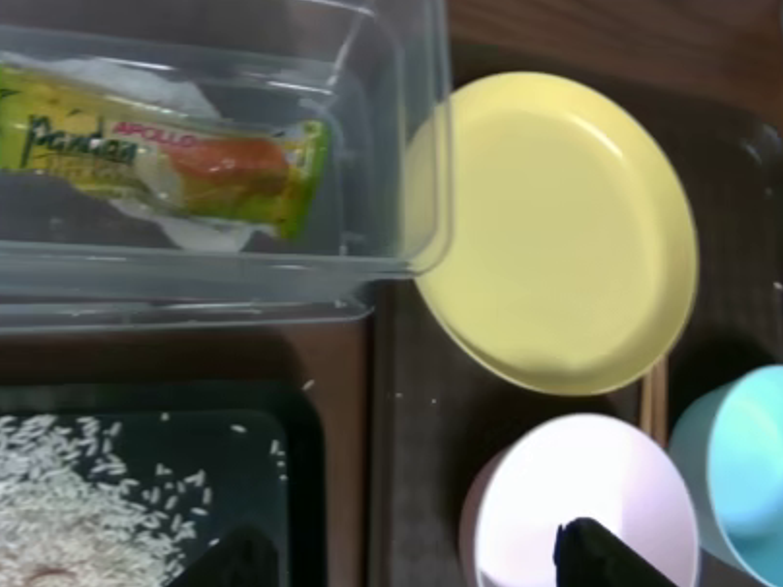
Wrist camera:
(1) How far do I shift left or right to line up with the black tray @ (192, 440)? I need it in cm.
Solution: 9.7 cm left
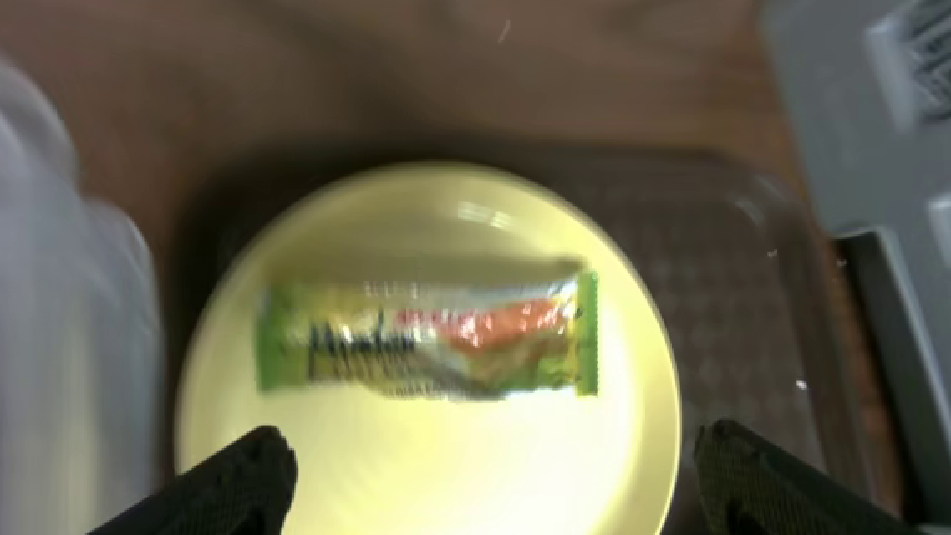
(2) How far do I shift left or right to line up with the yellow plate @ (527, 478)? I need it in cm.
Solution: 1.6 cm right
